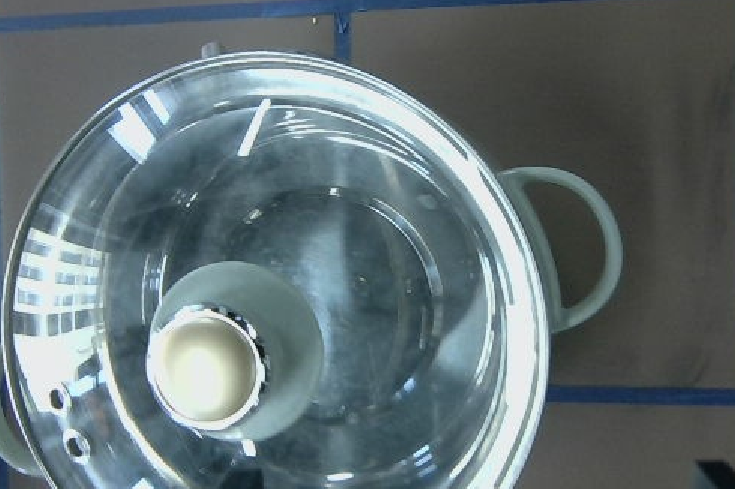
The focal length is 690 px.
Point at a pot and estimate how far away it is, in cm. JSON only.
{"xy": [353, 263], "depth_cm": 39.4}
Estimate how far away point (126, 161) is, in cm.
34.6
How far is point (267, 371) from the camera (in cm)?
27.2
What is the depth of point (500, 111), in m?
0.42
